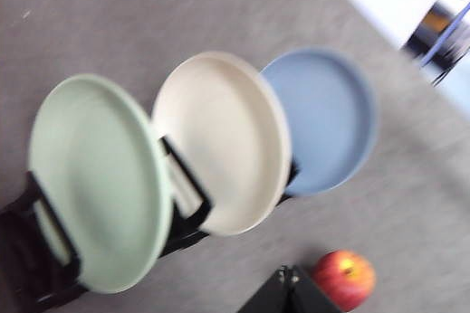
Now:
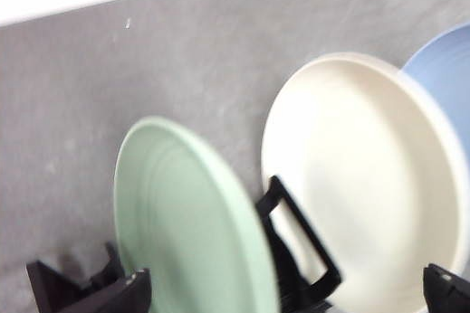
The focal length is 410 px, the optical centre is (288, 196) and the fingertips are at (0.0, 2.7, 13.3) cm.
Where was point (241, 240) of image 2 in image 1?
[150, 147]
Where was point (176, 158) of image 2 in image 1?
[96, 106]
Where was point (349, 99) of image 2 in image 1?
[218, 85]
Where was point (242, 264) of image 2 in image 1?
[149, 166]
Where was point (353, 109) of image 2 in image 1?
[221, 92]
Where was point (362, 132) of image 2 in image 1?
[227, 107]
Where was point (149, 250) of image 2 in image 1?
[62, 181]
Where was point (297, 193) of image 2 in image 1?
[181, 151]
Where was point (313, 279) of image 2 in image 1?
[191, 213]
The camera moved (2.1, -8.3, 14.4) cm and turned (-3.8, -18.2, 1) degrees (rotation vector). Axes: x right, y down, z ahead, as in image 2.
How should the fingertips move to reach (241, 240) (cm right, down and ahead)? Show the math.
Same point in image 1: (150, 147)
Lens distortion: small
With the camera's turn undone = (150, 147) rotated by (3.8, 18.2, -1) degrees = (283, 124)
Shift in y = 124 - 240 = -116 px
Pixels from centre = 124 - 196 = -72 px
Depth = (focal length × move down - pixels from centre × move ahead) / shift = (410 × (-8.3) - (-72) × 14.4) / (-116) = (-3403 - (-1036.8)) / (-116) = -2366.2 / (-116) = 20.4 cm
Right of the camera = (x - centre x) × depth / focal length = (241 - 288) × 20.4 / 410 = -2.3 cm
Down from the camera = (y - centre y) × depth / focal length = (240 - 196) × 20.4 / 410 = 2.2 cm
Offset = (right, down, depth) - fingertips = (-2.3, 2.2, 20.4) - (0.0, 2.7, 13.3) = (-2.3, -0.5, 7.1) cm
Between the fingers? no
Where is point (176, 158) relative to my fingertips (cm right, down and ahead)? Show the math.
Same point in image 1: (96, 106)
Lens distortion: small
With the camera's turn undone = (96, 106) rotated by (3.8, 18.2, -1) degrees = (235, 88)
Shift in y = 88 - 158 = -70 px
Pixels from centre = 88 - 196 = -108 px
Depth = (focal length × move down - pixels from centre × move ahead) / shift = (410 × (-8.3) - (-108) × 14.4) / (-70) = (-3403 - (-1555.2)) / (-70) = -1847.8 / (-70) = 26.4 cm
Right of the camera = (x - centre x) × depth / focal length = (176 - 288) × 26.4 / 410 = -7.2 cm
Down from the camera = (y - centre y) × depth / focal length = (158 - 196) × 26.4 / 410 = -2.4 cm
Offset = (right, down, depth) - fingertips = (-7.2, -2.4, 26.4) - (0.0, 2.7, 13.3) = (-7.2, -5.1, 13.1) cm
Between the fingers? no
